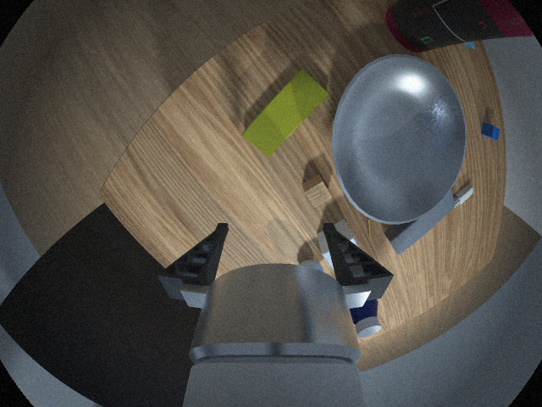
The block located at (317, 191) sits 196 millimetres from the camera.
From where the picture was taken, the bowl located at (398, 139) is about 182 millimetres away.
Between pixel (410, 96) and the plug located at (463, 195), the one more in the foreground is pixel (410, 96).
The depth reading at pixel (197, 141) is 198 millimetres.
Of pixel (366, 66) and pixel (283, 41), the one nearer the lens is pixel (366, 66).
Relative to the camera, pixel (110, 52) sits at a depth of 562 millimetres.
